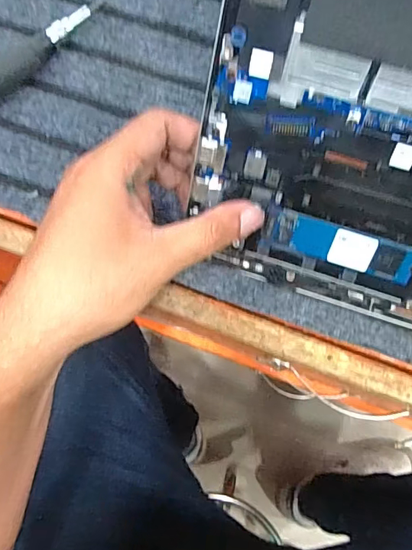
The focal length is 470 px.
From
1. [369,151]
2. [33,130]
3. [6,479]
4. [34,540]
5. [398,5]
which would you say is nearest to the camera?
[398,5]

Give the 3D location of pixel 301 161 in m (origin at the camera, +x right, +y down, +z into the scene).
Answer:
(0.048, -0.058, 0.233)

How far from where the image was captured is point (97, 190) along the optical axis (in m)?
0.213

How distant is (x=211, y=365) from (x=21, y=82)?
0.787 m

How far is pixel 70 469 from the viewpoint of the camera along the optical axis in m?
0.494

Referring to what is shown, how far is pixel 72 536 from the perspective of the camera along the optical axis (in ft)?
1.551

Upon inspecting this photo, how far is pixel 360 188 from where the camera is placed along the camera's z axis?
23.1cm

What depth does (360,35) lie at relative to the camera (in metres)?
0.197

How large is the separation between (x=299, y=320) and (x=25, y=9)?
29.8cm

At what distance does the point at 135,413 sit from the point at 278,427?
546mm

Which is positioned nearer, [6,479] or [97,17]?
[6,479]

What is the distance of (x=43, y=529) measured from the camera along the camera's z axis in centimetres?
47.8

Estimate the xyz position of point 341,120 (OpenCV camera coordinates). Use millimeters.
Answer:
(64, -73, 216)

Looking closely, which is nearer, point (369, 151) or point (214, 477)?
point (369, 151)

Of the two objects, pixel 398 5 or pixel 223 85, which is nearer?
pixel 398 5

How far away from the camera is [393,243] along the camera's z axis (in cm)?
24.4

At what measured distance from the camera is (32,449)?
0.268m

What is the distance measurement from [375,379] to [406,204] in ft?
0.358

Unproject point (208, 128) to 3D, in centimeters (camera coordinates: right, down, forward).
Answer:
(0.2, -7.6, 23.8)

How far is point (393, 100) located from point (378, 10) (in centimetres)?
3.8

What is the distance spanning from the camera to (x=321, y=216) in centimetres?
24.7

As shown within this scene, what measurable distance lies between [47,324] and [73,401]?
13.19 inches

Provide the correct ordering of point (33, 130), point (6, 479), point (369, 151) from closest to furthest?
point (369, 151) → point (6, 479) → point (33, 130)
